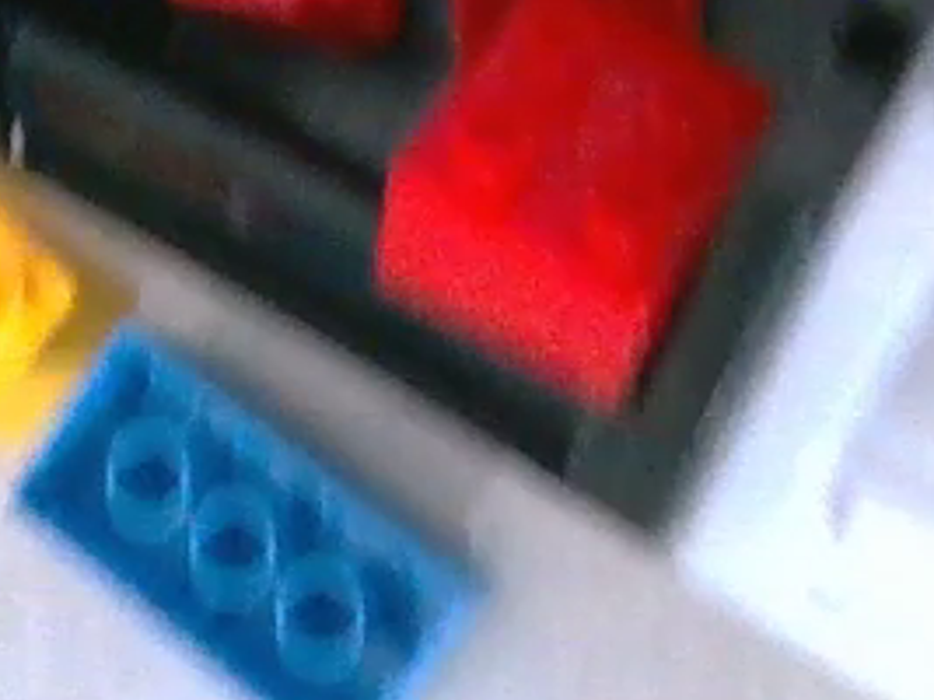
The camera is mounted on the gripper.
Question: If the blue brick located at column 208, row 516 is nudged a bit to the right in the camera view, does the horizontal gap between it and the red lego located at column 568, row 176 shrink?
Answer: yes

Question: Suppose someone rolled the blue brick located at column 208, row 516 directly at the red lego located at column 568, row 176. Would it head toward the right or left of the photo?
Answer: right

